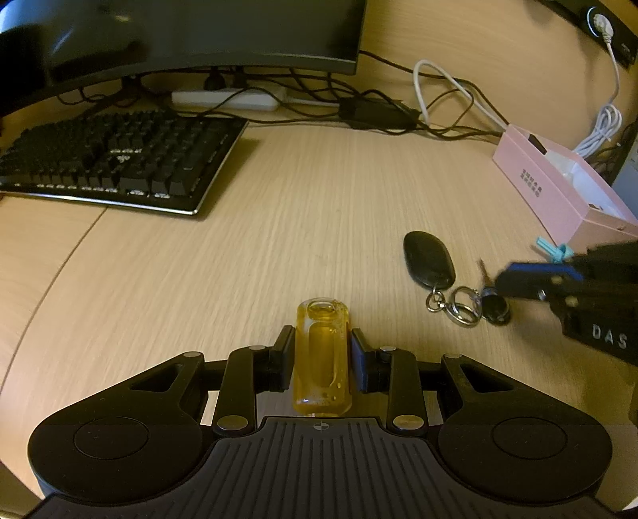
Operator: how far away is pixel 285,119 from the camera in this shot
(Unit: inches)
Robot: 15.0 in
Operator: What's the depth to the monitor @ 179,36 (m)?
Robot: 0.254 m
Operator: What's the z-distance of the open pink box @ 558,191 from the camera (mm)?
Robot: 266 mm
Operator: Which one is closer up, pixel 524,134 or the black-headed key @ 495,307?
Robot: The black-headed key @ 495,307
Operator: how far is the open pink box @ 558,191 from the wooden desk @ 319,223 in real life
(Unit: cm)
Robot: 28.9 cm
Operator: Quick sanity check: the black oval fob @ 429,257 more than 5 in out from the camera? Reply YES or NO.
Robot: YES
